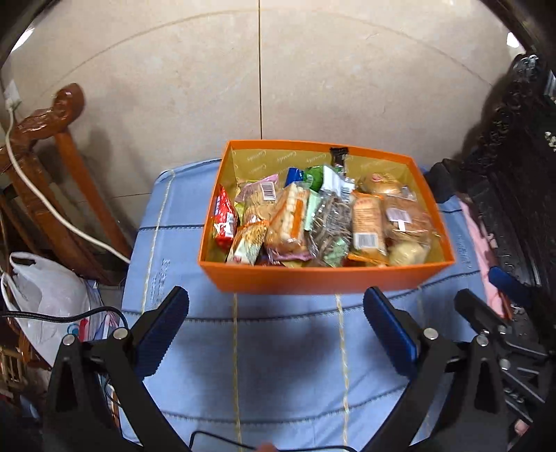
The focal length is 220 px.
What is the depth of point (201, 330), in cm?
28.2
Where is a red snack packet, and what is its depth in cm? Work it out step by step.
Position in the image: (225, 212)
Edges: (222, 248), (228, 196)
Size in the image = √((228 − 222)² + (248 − 196)²) = 52 px
Actual size ≈ 7.0 cm
Distance from the camera = focal length × actual size / size in the image = 220 × 7.0 / 52 = 29.6 cm
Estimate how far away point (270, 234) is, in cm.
25.4
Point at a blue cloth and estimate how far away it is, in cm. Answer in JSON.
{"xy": [290, 364], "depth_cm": 26.2}
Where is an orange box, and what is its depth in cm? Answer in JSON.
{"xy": [247, 159], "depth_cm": 36.2}
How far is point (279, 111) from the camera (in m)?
0.347
